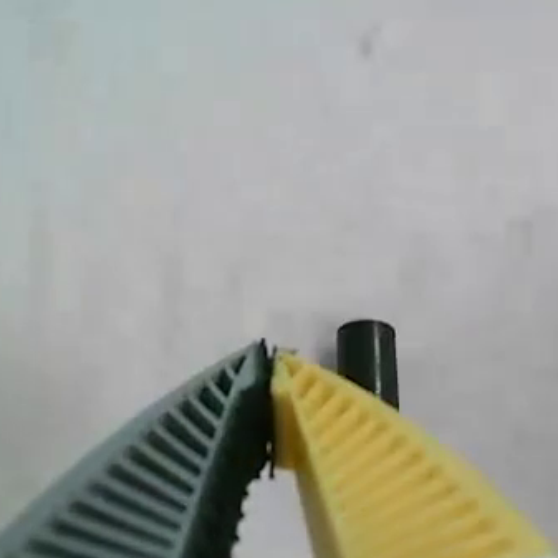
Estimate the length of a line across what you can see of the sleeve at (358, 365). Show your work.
Real size ≈ 1.8 cm
Edge pixels: (336, 365), (396, 365)
Size in pixels = 396 - 336 = 60 px
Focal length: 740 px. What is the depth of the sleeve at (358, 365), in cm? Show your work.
Depth = focal length · real size / size in pixels = 740 · 1.8 / 60 = 22.2 cm
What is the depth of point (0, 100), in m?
0.302
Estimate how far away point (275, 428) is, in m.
0.118
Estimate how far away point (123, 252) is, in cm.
26.0
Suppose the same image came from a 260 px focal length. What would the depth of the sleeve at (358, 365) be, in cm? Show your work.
Depth = focal length · real size / size in pixels = 260 · 1.8 / 60 = 7.8 cm
